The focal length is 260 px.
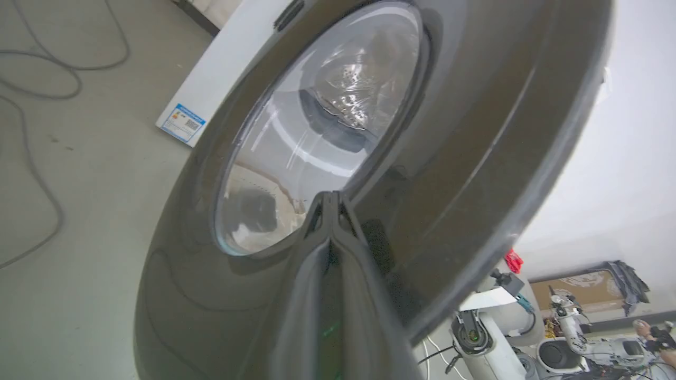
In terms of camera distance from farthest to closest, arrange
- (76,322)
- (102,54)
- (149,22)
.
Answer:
1. (149,22)
2. (102,54)
3. (76,322)

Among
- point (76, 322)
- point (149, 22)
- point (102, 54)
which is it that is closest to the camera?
point (76, 322)

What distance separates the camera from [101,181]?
1.706 ft

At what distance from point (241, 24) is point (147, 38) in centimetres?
47.4

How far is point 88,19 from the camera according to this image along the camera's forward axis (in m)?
0.603

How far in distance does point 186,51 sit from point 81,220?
1.922 feet

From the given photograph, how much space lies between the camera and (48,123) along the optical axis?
0.482 metres

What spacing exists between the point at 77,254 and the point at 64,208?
0.294 feet

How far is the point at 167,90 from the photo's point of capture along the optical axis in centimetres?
70.0

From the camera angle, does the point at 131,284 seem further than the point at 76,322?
Yes

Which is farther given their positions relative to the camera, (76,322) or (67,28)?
(67,28)

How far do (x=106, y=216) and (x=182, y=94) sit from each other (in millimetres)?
299

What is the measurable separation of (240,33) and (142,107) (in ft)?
1.219

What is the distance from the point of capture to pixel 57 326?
39.9 cm

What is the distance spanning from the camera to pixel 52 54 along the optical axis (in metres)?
0.521

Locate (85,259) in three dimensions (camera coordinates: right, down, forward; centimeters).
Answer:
(-45.9, 13.9, 45.8)

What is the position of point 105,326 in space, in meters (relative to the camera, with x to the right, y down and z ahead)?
(-0.413, 0.258, 0.446)

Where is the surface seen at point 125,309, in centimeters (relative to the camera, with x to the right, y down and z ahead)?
(-39.8, 24.0, 47.8)

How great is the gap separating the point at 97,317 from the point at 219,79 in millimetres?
501

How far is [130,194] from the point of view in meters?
0.552

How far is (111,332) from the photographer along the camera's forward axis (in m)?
0.450

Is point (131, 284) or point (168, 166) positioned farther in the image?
point (168, 166)

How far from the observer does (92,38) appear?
1.950 ft
